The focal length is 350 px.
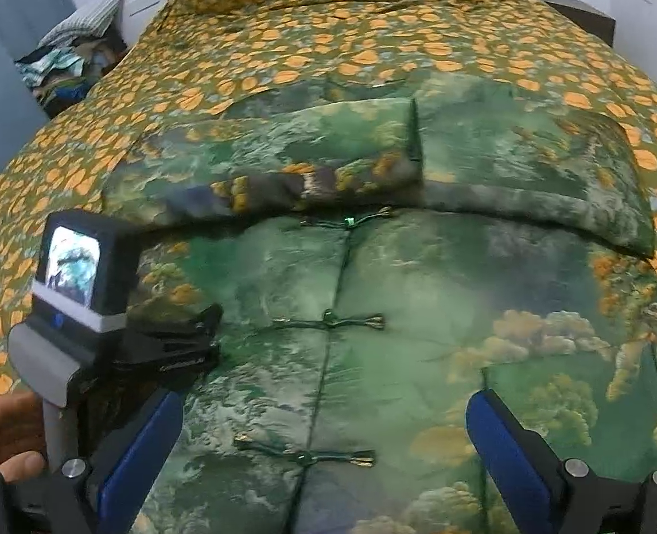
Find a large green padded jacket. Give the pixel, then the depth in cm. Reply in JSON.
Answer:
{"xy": [404, 332], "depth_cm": 22.1}

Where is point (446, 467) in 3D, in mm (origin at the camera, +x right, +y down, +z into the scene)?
(66, 110, 166)

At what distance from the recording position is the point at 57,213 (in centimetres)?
19.1

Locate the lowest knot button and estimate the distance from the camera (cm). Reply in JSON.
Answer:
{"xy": [306, 456], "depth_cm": 18.4}

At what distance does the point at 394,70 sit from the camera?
19.69 inches

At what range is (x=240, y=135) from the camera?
366mm

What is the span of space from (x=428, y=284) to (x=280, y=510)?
17.3cm

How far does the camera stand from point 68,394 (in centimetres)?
15.6

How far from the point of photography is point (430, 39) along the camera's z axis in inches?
23.07

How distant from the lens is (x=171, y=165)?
33.4cm

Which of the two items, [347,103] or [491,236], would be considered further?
[347,103]

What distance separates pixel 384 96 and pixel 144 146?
30.4cm

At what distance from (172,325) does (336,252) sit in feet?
0.460

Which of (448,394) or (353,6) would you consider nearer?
(448,394)

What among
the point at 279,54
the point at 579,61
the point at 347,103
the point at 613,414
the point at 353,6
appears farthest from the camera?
the point at 353,6

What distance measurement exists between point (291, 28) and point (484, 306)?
0.935 metres

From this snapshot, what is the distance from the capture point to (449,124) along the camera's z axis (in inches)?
12.69

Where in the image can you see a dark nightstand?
[581,13]

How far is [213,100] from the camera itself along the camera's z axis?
55.1 cm

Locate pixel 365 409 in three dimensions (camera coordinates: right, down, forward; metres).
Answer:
(0.022, 0.084, 0.196)
